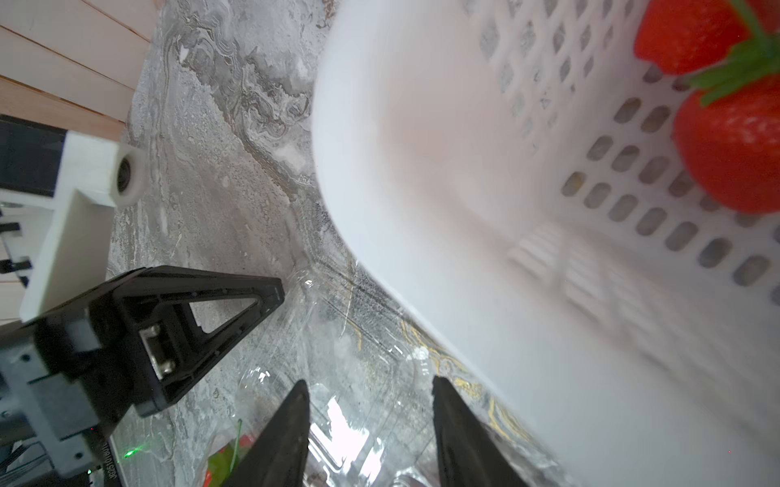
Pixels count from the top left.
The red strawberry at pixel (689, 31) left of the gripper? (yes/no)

no

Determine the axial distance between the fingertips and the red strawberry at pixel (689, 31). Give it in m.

0.050 meters

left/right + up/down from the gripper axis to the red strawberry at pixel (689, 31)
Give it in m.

0.105 meters to the right, 0.105 meters up

